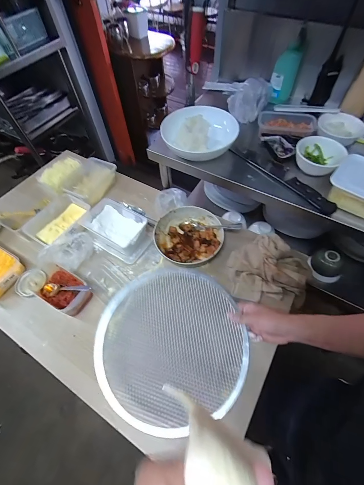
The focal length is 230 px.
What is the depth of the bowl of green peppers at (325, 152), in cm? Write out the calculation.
Opposite edges: (295, 154), (348, 154)
Real size across the line of sight ≈ 13.6 cm
Apparent size = 348 - 295 = 53 px
Depth = focal length · real size / apparent size = 230 · 13.6 / 53 = 59.0 cm
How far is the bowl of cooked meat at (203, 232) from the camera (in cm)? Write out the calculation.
Opposite edges: (154, 228), (243, 228)
Real size across the line of sight ≈ 26.5 cm
Apparent size = 243 - 154 = 89 px
Depth = focal length · real size / apparent size = 230 · 26.5 / 89 = 68.5 cm
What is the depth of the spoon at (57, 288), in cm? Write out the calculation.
Opposite edges: (41, 289), (91, 289)
Real size across the line of sight ≈ 12.8 cm
Apparent size = 91 - 41 = 50 px
Depth = focal length · real size / apparent size = 230 · 12.8 / 50 = 58.9 cm
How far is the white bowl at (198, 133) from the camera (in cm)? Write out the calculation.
Opposite edges: (160, 132), (239, 132)
Real size across the line of sight ≈ 22.5 cm
Apparent size = 239 - 160 = 79 px
Depth = focal length · real size / apparent size = 230 · 22.5 / 79 = 65.5 cm
